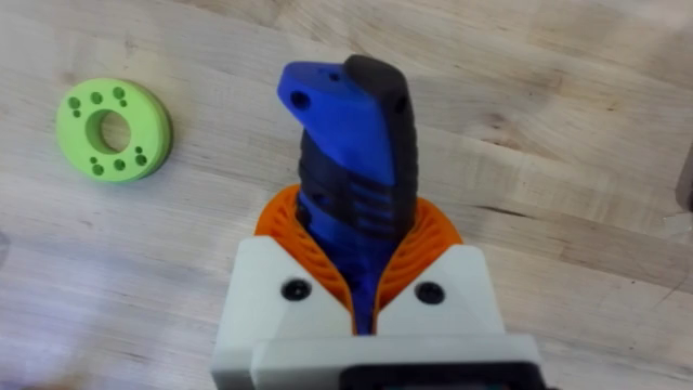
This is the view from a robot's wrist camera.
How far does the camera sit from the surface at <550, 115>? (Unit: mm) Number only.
371

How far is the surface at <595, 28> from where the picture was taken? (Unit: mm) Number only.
363

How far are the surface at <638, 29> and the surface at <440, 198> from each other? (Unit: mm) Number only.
239

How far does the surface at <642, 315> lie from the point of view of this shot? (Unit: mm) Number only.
398

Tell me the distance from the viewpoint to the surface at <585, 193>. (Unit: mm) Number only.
381

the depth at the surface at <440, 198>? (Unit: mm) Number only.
377

